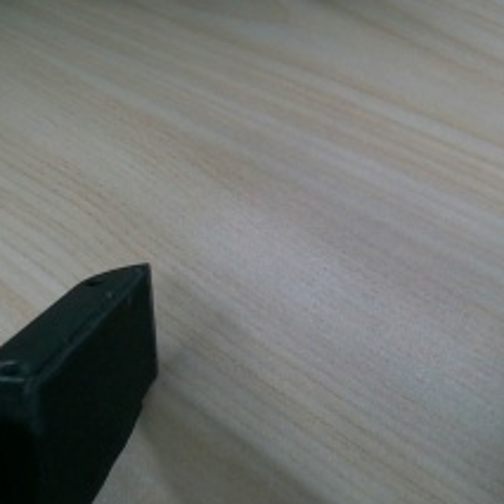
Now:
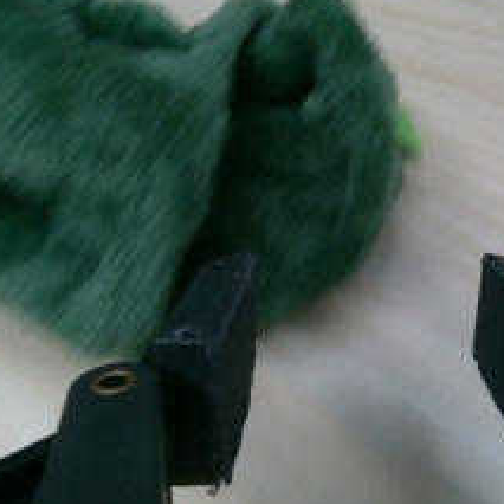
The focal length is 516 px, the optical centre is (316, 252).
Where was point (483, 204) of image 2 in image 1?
[462, 1]
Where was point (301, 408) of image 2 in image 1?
[265, 183]
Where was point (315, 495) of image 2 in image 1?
[282, 262]
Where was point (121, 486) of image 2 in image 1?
on the gripper
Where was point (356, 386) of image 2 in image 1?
[326, 163]
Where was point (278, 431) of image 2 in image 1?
[239, 205]
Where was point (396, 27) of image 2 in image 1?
out of view
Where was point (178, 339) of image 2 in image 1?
on the gripper
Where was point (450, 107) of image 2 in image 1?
out of view
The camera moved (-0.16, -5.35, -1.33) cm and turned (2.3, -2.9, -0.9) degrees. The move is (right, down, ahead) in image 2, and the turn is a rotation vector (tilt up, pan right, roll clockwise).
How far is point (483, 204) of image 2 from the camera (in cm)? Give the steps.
In image 1: (462, 1)
Lens distortion: small
Without the rotation = (462, 1) rotated by (-2.3, 2.9, 0.9) degrees = (491, 25)
Parallax in y = 25 - 204 = -179 px
Pixels from centre = 25 - 252 = -227 px
Depth = (focal length · move down - pixels from centre · move ahead) / parallax = (516 · (-5.35) - (-227) · (-1.33)) / (-179) = (-2760.6 - 301.91) / (-179) = -3062.51 / (-179) = 17.1 cm
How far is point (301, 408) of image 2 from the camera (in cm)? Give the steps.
In image 1: (265, 183)
Lens distortion: small
Without the rotation = (265, 183) rotated by (-2.3, 2.9, 0.9) degrees = (292, 204)
Parallax in y = 204 - 408 = -204 px
Pixels from centre = 204 - 252 = -48 px
Depth = (focal length · move down - pixels from centre · move ahead) / parallax = (516 · (-5.35) - (-48) · (-1.33)) / (-204) = (-2760.6 - 63.84) / (-204) = -2824.44 / (-204) = 13.8 cm
